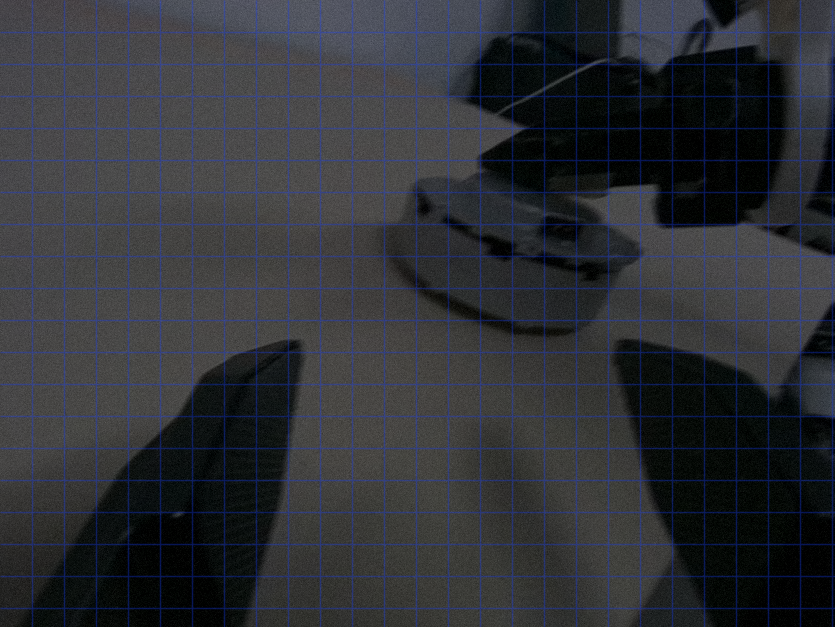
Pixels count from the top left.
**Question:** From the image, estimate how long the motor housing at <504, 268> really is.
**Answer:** About 9.1 cm.

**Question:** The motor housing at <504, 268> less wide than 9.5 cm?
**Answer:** Yes.

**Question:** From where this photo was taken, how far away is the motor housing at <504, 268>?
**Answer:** About 19.4 cm.

